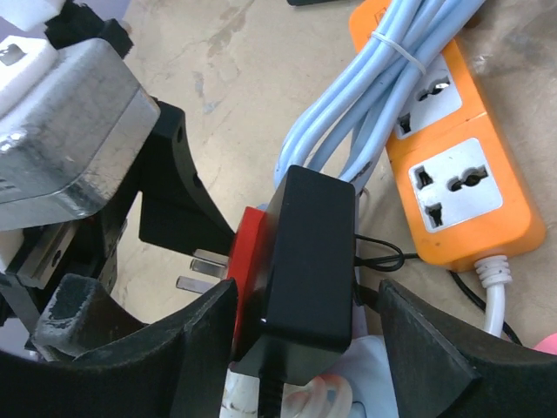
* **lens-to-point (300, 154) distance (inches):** 7.0
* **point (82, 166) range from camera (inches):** 3.5
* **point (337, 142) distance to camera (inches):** 7.6
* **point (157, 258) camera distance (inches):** 15.2
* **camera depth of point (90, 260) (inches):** 6.9
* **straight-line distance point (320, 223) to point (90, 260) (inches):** 4.2
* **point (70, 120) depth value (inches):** 3.4
